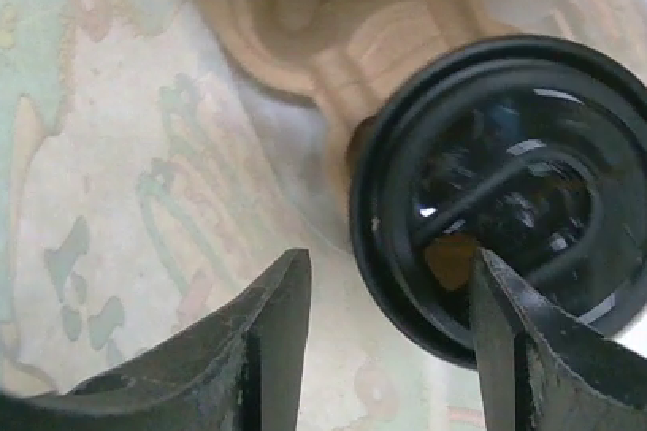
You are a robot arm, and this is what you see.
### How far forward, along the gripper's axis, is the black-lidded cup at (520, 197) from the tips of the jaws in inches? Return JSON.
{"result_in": 0.6}

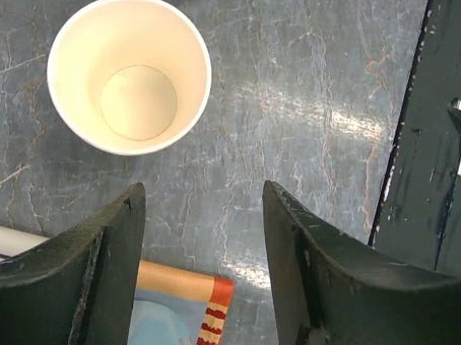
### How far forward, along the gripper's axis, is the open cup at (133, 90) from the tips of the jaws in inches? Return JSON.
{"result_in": 6.1}

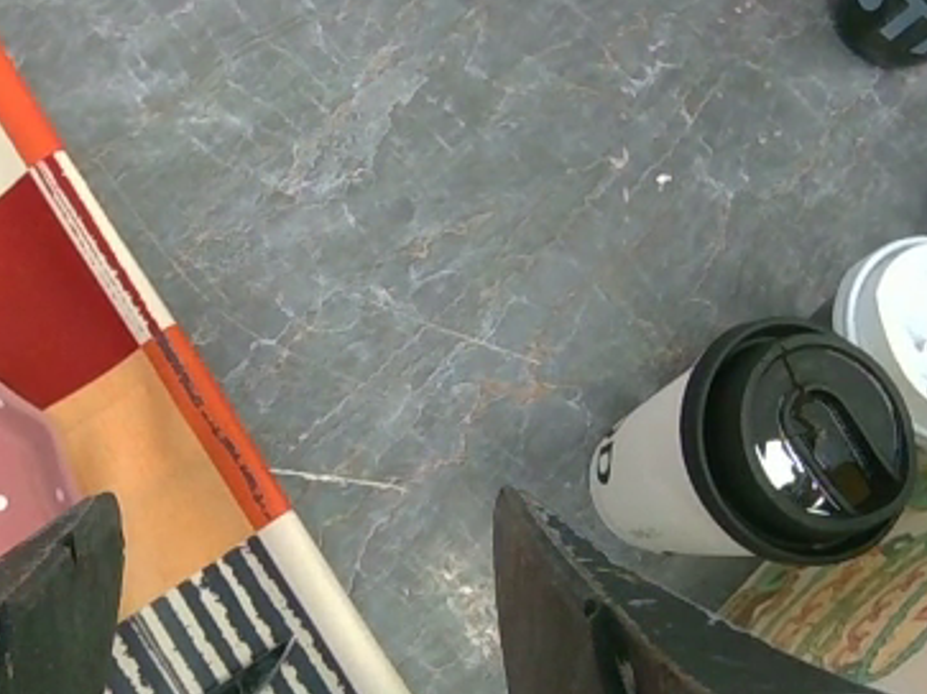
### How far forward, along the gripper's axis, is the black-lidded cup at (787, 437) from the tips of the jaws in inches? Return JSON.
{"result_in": 4.8}

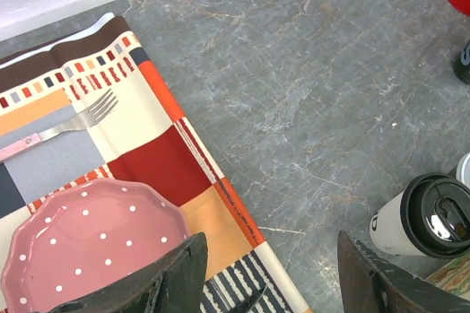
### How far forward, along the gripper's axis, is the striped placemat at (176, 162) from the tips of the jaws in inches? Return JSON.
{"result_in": 8.9}

